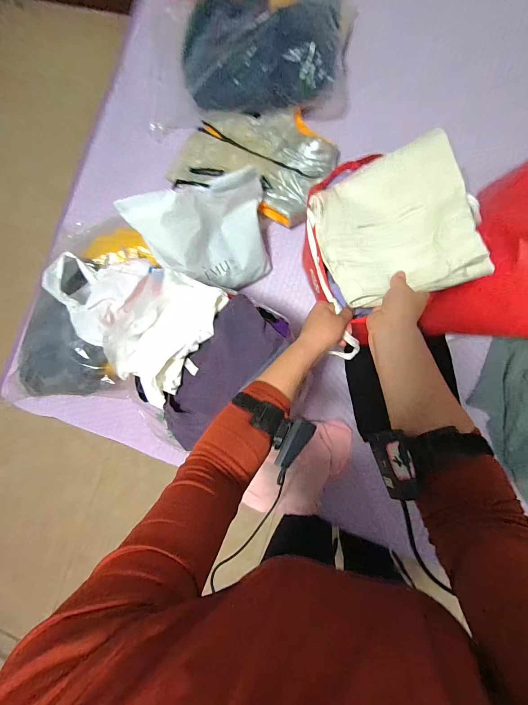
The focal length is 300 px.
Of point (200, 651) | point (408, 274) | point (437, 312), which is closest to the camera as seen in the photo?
point (200, 651)

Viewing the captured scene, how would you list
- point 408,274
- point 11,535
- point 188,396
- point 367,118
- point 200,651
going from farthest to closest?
point 11,535 → point 367,118 → point 188,396 → point 408,274 → point 200,651

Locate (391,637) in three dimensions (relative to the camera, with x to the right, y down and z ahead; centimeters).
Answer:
(8.9, 20.1, 21.3)

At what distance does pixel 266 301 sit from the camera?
0.842 meters

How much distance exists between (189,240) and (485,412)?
0.818 meters

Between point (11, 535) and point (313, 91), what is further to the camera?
point (11, 535)

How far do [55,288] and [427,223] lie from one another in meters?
0.761

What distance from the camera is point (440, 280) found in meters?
0.411

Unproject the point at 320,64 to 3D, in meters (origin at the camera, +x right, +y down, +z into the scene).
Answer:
(0.128, -0.652, 0.685)

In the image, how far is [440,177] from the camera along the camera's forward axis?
427mm

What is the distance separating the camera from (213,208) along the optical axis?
2.349 feet

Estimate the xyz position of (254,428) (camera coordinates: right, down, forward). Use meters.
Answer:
(-0.011, 0.094, 0.375)

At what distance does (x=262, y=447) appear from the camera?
0.382 m

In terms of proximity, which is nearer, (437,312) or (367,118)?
(437,312)

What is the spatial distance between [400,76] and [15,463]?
8.248 feet

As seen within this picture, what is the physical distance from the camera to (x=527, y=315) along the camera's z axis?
542mm

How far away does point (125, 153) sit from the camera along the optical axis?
3.043 ft

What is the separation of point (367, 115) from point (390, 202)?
1183mm

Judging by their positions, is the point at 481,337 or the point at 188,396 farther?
the point at 481,337

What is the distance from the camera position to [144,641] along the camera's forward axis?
17.1 centimetres

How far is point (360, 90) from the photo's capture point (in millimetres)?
1262

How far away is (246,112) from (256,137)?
0.069m

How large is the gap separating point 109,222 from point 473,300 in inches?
38.00
